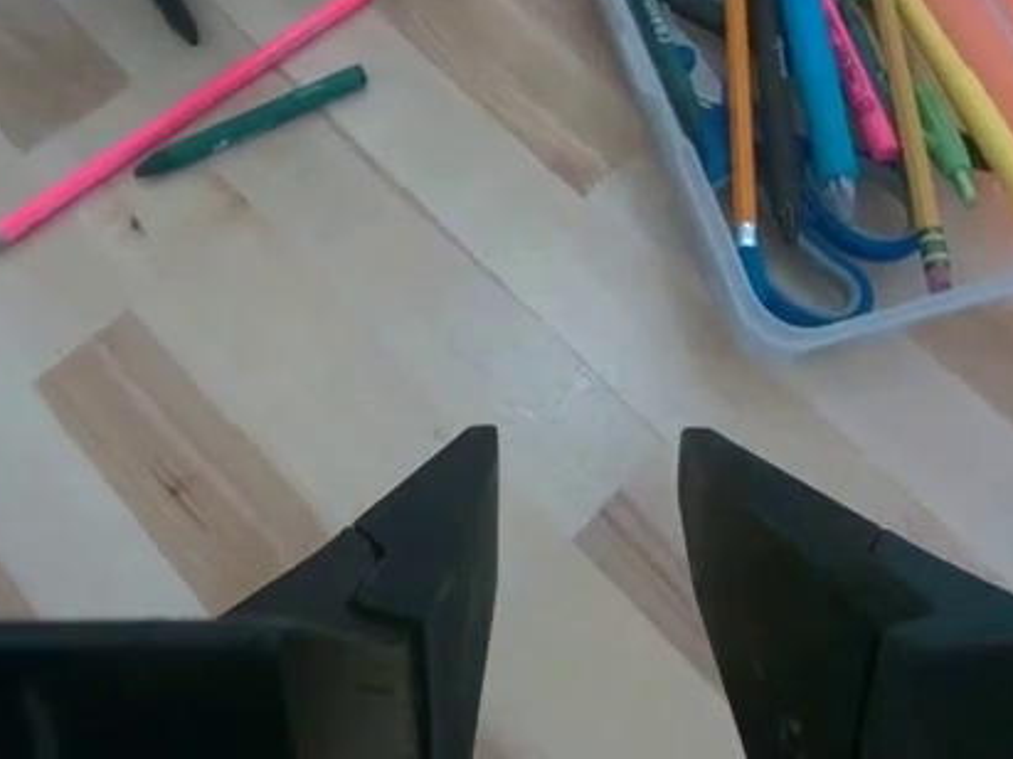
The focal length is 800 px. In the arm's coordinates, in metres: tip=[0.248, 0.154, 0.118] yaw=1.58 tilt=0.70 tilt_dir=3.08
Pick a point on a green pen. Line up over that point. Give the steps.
Green pen: at (346, 82)
Where the gripper would land: (522, 536)
Gap right in the image ≈ -0.065 m
Gap up in the image ≈ 0.162 m
Image right, in the arm's axes = (cos(yaw), sin(yaw)) = (cos(1.58), sin(1.58)) = (-0.009, 1.000)
Image up, in the arm's axes = (-sin(yaw), cos(yaw)) = (-1.000, -0.009)
Move = gap right * image right + gap up * image up = -0.065 * (-0.009, 1.000) + 0.162 * (-1.000, -0.009) = (-0.161, -0.066) m
Target = tip + move = (0.248, 0.154) + (-0.161, -0.066) = (0.087, 0.088) m
Length of the move = sqrt((-0.161)^2 + (-0.066)^2) = 0.174 m
Already lined up (within 0.02 m)? 0.174 >= 0.02, so no
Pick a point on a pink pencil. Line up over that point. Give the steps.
Pink pencil: at (11, 227)
Where the gripper would land: (522, 536)
Gap right in the image ≈ -0.172 m
Gap up in the image ≈ 0.100 m
Image right, in the arm's axes = (cos(yaw), sin(yaw)) = (cos(1.58), sin(1.58)) = (-0.009, 1.000)
Image up, in the arm's axes = (-sin(yaw), cos(yaw)) = (-1.000, -0.009)
Move = gap right * image right + gap up * image up = -0.172 * (-0.009, 1.000) + 0.100 * (-1.000, -0.009) = (-0.098, -0.173) m
Target = tip + move = (0.248, 0.154) + (-0.098, -0.173) = (0.150, -0.019) m
Length of the move = sqrt((-0.098)^2 + (-0.173)^2) = 0.199 m
Already lined up (within 0.02 m)? 0.199 >= 0.02, so no
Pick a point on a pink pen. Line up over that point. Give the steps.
Pink pen: at (871, 121)
Where the gripper would land: (522, 536)
Gap right in the image ≈ 0.116 m
Gap up in the image ≈ 0.134 m
Image right, in the arm's axes = (cos(yaw), sin(yaw)) = (cos(1.58), sin(1.58)) = (-0.009, 1.000)
Image up, in the arm's axes = (-sin(yaw), cos(yaw)) = (-1.000, -0.009)
Move = gap right * image right + gap up * image up = 0.116 * (-0.009, 1.000) + 0.134 * (-1.000, -0.009) = (-0.135, 0.115) m
Target = tip + move = (0.248, 0.154) + (-0.135, 0.115) = (0.113, 0.269) m
Length of the move = sqrt((-0.135)^2 + 0.115^2) = 0.177 m
Already lined up (within 0.02 m)? 0.177 >= 0.02, so no
